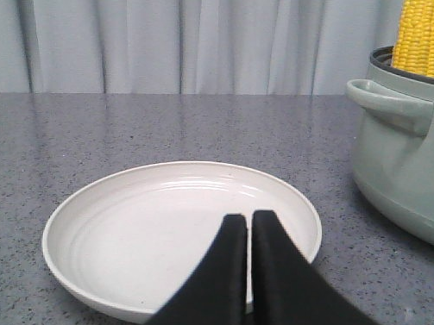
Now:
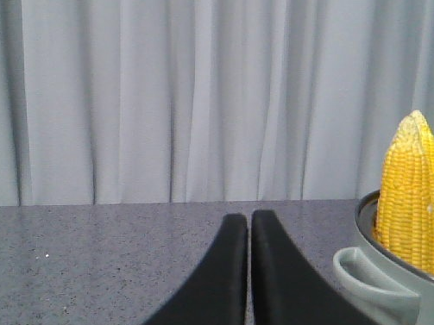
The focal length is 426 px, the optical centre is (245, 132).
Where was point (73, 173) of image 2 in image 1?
[83, 61]
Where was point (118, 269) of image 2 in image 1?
[131, 137]
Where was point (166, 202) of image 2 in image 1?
[176, 92]
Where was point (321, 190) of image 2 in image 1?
[331, 86]
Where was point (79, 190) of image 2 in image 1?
[90, 79]
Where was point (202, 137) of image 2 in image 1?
[212, 26]
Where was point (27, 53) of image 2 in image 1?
out of view
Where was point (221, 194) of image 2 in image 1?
[231, 87]
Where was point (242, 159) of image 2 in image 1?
[252, 52]
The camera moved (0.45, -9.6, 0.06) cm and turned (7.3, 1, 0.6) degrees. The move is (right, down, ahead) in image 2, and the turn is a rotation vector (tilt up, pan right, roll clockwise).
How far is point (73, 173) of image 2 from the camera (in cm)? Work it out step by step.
Match in image 1: (83, 61)
Lens distortion: small
With the camera's turn undone = (83, 61) rotated by (-7.3, -1, -0.6) degrees = (76, 117)
Parallax in y = 117 - 173 = -56 px
Pixels from centre = 117 - 132 = -15 px
Depth = (focal length × move down - pixels from centre × move ahead) / parallax = (426 × (-9.6) - (-15) × 0.06) / (-56) = (-4089.6 - (-0.9)) / (-56) = -4088.7 / (-56) = 73.0 cm
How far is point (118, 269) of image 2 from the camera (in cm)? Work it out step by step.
Match in image 1: (131, 137)
Lens distortion: small
With the camera's turn undone = (131, 137) rotated by (-7.3, -1, -0.6) degrees = (122, 193)
Parallax in y = 193 - 269 = -76 px
Pixels from centre = 193 - 132 = 61 px
Depth = (focal length × move down - pixels from centre × move ahead) / parallax = (426 × (-9.6) - 61 × 0.06) / (-76) = (-4089.6 - 3.66) / (-76) = -4093.26 / (-76) = 53.9 cm
